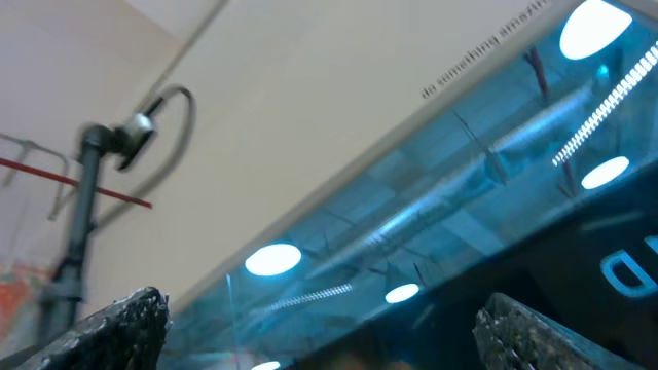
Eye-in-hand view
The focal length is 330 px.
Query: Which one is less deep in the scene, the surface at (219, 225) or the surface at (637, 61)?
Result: The surface at (219, 225).
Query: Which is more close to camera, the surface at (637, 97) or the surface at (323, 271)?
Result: The surface at (637, 97).
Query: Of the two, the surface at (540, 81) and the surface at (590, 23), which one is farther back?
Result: The surface at (540, 81).
